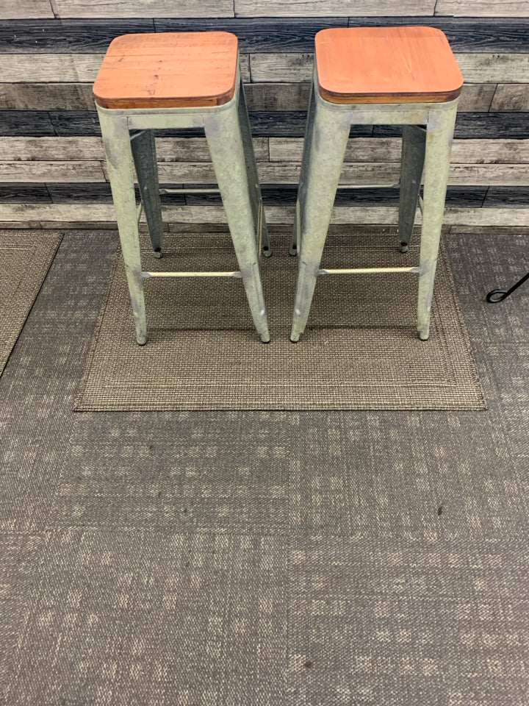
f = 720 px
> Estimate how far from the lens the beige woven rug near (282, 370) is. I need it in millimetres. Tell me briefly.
The z-distance from the camera to the beige woven rug near (282, 370) is 2198 mm.
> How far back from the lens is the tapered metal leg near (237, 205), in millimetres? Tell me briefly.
Looking through the camera, the tapered metal leg near (237, 205) is about 1853 mm away.
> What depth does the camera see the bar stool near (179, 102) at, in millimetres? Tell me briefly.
The z-distance from the camera to the bar stool near (179, 102) is 1663 mm.
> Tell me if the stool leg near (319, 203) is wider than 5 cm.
yes
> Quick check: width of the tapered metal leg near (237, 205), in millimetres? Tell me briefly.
Side to side, the width of the tapered metal leg near (237, 205) is about 69 mm.
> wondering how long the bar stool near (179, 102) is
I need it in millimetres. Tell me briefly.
End to end, the bar stool near (179, 102) spans about 803 mm.
